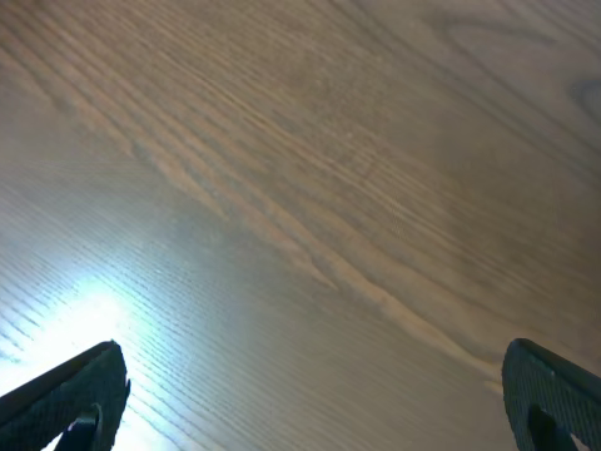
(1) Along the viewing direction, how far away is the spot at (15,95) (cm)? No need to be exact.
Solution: 35 centimetres
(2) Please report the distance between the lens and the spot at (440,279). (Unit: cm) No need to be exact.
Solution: 33 centimetres
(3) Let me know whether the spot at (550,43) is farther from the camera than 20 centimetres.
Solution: Yes
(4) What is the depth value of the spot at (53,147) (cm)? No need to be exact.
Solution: 34 centimetres
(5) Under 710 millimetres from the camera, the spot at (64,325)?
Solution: Yes
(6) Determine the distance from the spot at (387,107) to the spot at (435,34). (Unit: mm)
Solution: 79 millimetres
